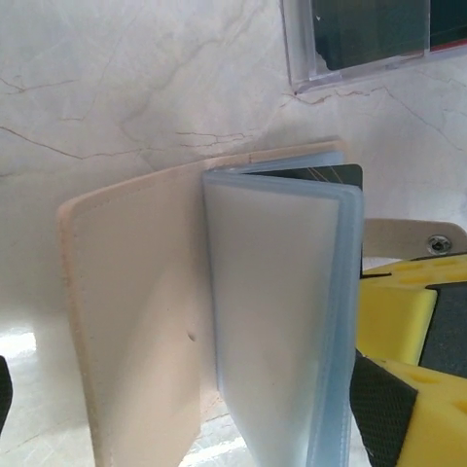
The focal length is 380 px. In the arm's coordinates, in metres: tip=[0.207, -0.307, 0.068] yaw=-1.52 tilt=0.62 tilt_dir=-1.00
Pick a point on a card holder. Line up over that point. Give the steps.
Card holder: pixel (164, 322)
Where the gripper would land: (116, 326)
Gap right in the image ≈ 0.021 m
Gap up in the image ≈ -0.004 m
Image right, in the arm's axes = (cos(yaw), sin(yaw)) = (cos(-1.52), sin(-1.52)) = (0.051, -0.999)
Image up, in the arm's axes = (-sin(yaw), cos(yaw)) = (0.999, 0.051)
Move = gap right * image right + gap up * image up = 0.021 * (0.051, -0.999) + (-0.004) * (0.999, 0.051) = (-0.003, -0.021) m
New position = tip + move = (0.207, -0.307) + (-0.003, -0.021) = (0.204, -0.328) m
Distance to move = sqrt((-0.003)^2 + (-0.021)^2) = 0.021 m
Lined up before the move (within 0.02 m)? 0.021 >= 0.02, so no
